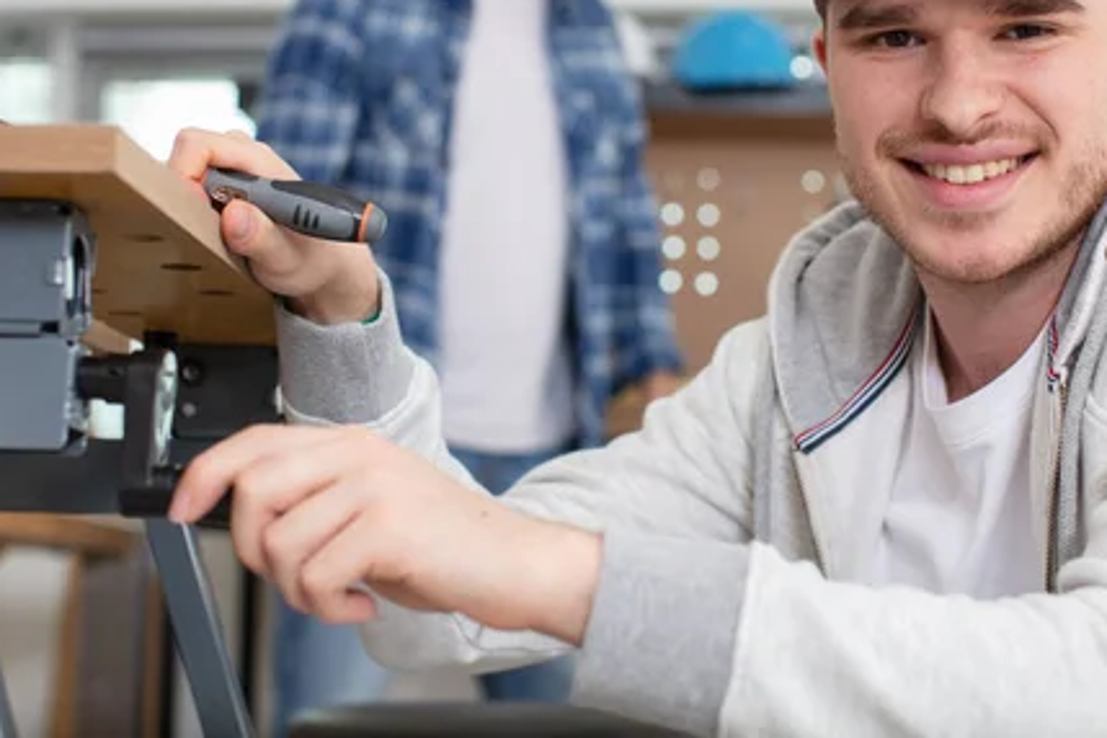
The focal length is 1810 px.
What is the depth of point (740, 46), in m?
3.277
